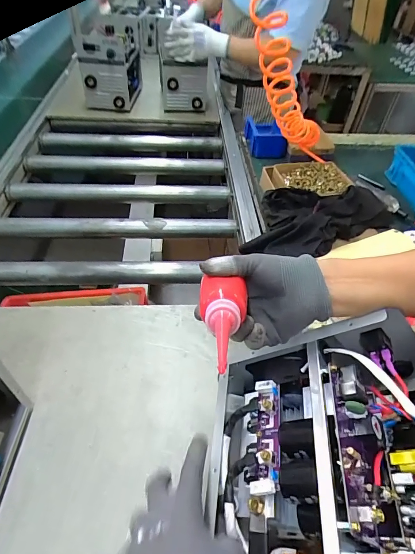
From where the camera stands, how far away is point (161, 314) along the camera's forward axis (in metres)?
0.617

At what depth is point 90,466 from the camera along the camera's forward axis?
43.5 cm

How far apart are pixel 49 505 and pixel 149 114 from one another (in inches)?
45.84

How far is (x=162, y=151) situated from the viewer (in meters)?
1.182

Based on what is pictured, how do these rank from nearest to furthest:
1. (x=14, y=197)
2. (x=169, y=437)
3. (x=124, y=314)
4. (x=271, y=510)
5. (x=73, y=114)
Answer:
(x=271, y=510) → (x=169, y=437) → (x=124, y=314) → (x=14, y=197) → (x=73, y=114)

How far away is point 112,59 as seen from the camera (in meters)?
1.086

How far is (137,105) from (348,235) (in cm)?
96.2

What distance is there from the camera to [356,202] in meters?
0.780

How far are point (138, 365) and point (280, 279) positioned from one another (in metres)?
0.311

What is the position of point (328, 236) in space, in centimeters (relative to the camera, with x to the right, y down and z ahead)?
(24.9, -8.2, 70.1)

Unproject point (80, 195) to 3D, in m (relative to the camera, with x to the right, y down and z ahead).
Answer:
(-0.347, -0.222, 0.927)

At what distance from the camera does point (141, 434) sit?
18.63 inches

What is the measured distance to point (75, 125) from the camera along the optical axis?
1.223m

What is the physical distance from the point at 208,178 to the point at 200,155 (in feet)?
0.483

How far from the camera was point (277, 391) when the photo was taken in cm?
37.2

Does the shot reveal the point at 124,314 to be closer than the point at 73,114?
Yes

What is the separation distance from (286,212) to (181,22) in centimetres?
74.3

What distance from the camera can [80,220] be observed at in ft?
2.631

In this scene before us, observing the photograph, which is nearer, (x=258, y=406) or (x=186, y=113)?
(x=258, y=406)

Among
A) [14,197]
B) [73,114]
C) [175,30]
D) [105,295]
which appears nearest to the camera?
[105,295]

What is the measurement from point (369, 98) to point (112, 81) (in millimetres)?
1637

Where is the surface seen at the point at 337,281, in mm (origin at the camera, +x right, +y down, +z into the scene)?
(126, 4, 331)

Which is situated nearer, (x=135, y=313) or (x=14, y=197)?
(x=135, y=313)
